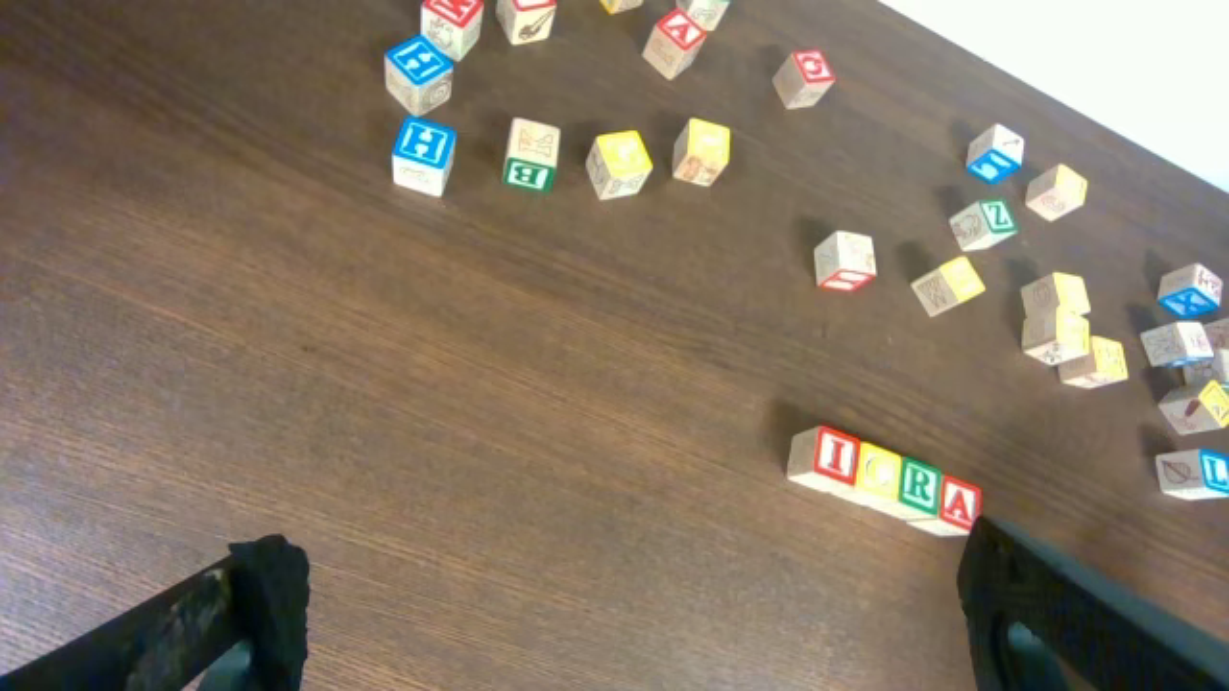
A grasp on the blue-framed cube at (425, 150) requires a jaw opening of about 3.3 centimeters.
The block at (415, 64) and the blue-framed cube at (425, 150) are 6.2 centimeters apart.
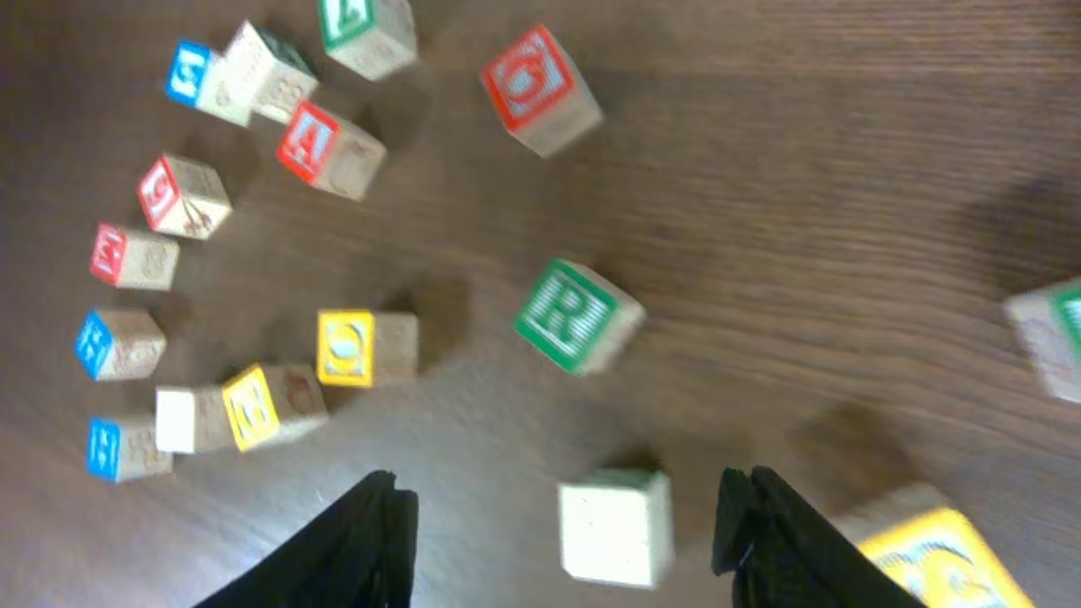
A grasp on the block at (534, 83) requires a jaw opening of about 3.3 centimeters.
